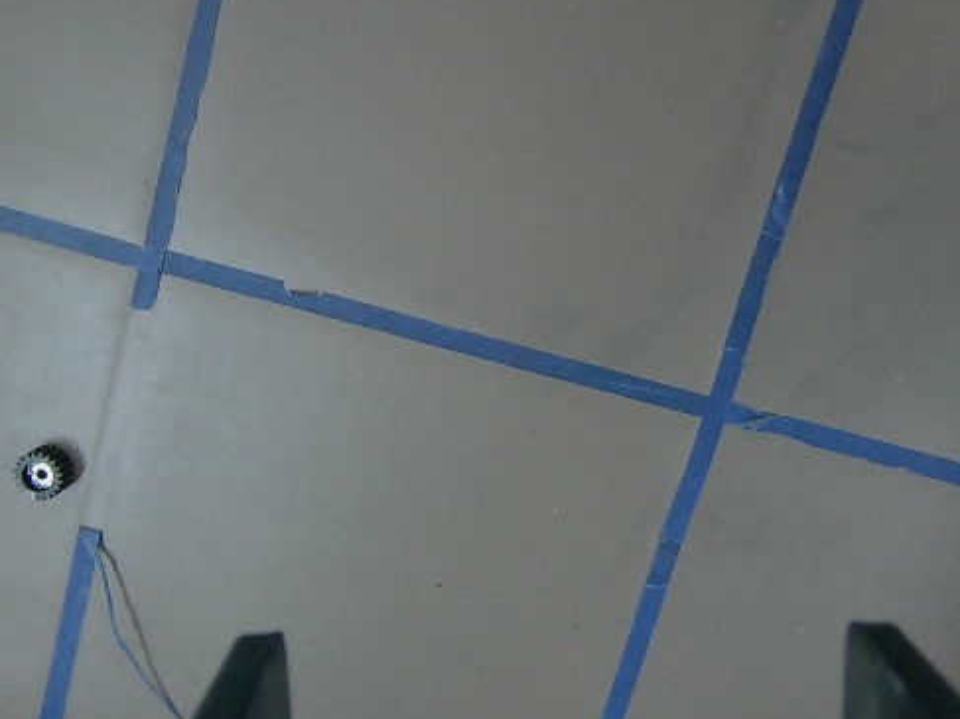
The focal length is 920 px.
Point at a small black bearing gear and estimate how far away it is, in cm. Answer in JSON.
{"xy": [48, 467], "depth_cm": 38.7}
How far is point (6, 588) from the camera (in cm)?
40.6
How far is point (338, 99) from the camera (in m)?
0.369
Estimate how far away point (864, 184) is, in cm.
37.6
